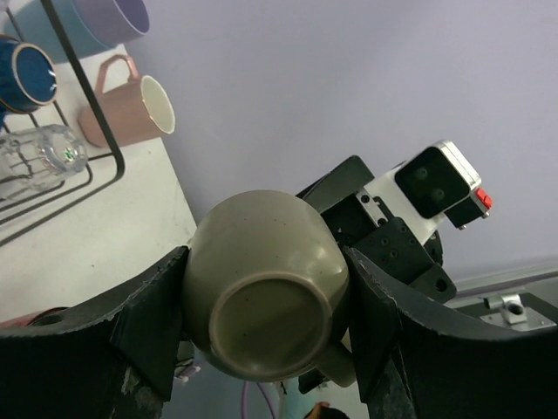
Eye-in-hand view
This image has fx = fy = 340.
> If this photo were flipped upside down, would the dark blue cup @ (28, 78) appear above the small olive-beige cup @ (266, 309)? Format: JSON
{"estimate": "no"}
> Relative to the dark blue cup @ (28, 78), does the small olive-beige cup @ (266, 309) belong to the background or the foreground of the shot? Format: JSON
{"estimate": "the foreground"}
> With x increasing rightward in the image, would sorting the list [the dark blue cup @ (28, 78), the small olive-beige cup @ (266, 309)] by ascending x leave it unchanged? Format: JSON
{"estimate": "yes"}
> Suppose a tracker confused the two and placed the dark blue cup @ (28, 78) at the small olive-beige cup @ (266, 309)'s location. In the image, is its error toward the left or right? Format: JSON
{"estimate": "right"}
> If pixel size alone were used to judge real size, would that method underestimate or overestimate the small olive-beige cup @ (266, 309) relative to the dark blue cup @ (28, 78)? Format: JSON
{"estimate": "overestimate"}
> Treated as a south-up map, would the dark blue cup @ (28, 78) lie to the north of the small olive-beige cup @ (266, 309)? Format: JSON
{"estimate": "no"}
